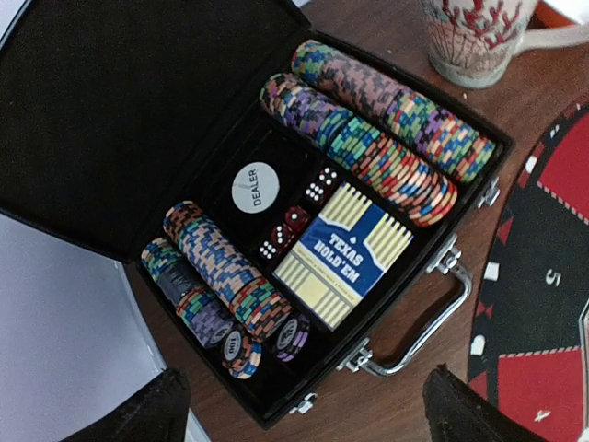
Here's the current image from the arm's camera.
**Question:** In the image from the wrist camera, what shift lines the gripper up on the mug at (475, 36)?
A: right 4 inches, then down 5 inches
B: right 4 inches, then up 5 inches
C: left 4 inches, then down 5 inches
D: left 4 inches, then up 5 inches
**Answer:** B

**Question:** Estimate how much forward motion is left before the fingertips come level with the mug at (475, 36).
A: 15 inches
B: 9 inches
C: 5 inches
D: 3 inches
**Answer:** C

